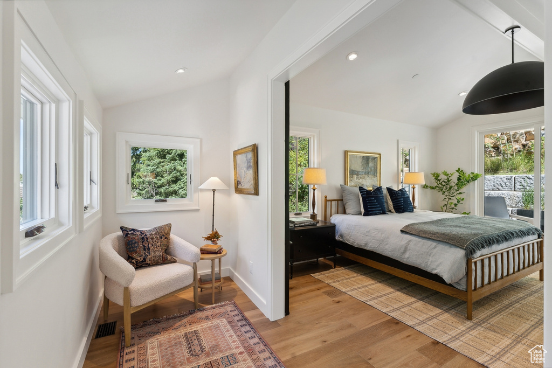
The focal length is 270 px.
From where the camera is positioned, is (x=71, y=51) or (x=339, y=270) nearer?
(x=71, y=51)

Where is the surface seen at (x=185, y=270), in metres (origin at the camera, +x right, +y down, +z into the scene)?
(-0.84, 0.80, 2.45)

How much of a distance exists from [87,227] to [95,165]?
912 mm

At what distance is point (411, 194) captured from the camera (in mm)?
5453

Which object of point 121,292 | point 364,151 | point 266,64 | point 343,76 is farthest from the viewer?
point 364,151

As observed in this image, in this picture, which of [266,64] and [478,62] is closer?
[266,64]

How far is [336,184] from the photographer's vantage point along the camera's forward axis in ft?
14.8

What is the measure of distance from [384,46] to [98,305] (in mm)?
3993

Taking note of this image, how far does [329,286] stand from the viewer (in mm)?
3145

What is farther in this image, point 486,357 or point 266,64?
point 266,64

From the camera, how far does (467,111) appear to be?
2.45 metres

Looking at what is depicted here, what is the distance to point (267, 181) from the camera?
8.13ft

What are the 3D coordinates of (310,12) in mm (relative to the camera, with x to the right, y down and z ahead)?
(243, -1215, 1878)

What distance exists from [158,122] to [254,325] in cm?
244

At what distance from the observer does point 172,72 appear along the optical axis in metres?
2.57

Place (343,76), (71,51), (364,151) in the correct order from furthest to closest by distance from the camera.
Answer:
(364,151), (343,76), (71,51)

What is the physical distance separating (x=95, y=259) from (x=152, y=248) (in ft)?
1.58

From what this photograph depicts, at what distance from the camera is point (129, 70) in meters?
2.17

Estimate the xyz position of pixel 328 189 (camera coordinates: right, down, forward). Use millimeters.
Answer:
(878, 99, 4430)

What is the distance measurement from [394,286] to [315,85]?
110 inches

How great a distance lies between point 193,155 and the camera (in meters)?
3.30

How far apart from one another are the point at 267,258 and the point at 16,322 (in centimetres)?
177

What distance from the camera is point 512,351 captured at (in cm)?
196
